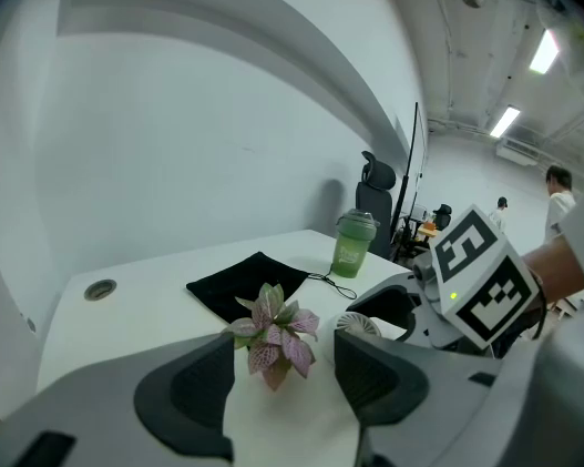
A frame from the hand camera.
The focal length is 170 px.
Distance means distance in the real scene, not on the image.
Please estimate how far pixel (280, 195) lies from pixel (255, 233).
It's about 187 millimetres.

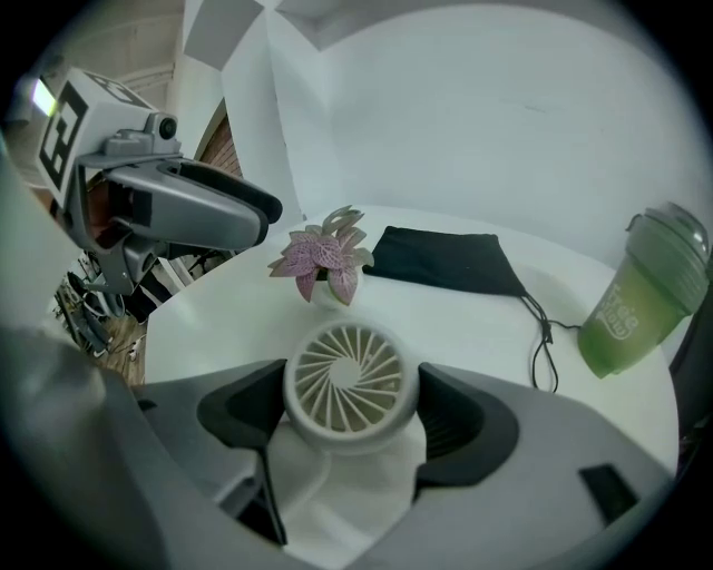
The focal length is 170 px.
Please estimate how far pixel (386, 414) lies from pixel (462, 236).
It's about 289 millimetres.

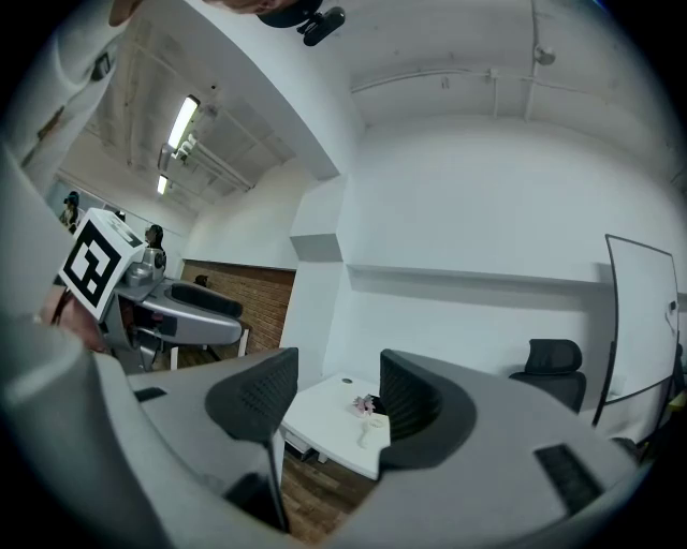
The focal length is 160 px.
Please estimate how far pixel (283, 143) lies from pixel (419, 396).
It's about 2698 millimetres.

